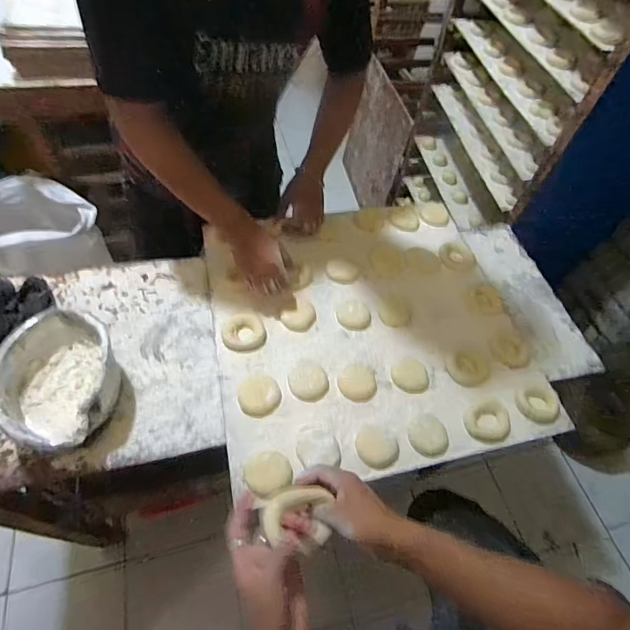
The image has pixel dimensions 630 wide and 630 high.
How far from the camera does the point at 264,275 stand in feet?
2.340

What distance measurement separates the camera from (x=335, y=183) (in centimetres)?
228.7

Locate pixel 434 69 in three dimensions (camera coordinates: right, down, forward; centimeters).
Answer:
(39.3, -80.8, 132.6)

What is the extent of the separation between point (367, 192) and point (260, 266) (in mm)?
1411

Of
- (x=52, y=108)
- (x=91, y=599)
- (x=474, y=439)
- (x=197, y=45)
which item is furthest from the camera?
(x=52, y=108)

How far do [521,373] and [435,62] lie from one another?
3.669 ft

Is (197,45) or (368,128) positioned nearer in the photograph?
(197,45)

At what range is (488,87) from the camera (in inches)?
45.47

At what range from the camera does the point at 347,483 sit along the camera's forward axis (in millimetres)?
471

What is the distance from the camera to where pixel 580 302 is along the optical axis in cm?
144.6

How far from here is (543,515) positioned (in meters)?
1.345

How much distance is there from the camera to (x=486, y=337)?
0.777m

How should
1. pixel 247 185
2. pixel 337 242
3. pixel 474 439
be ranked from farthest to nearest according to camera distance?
pixel 337 242, pixel 247 185, pixel 474 439

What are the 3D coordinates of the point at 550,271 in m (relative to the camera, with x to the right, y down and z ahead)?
(0.892, -0.163, 1.545)

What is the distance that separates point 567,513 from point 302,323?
119.9cm

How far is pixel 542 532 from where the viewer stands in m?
1.333

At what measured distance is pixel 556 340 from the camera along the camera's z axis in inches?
31.88

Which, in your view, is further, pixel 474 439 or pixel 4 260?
pixel 4 260

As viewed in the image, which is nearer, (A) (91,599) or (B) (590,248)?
(A) (91,599)

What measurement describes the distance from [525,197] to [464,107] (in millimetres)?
396

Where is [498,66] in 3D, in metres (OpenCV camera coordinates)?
(0.491, -0.665, 1.080)

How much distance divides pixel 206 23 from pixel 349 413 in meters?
0.618

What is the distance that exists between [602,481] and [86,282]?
69.18 inches
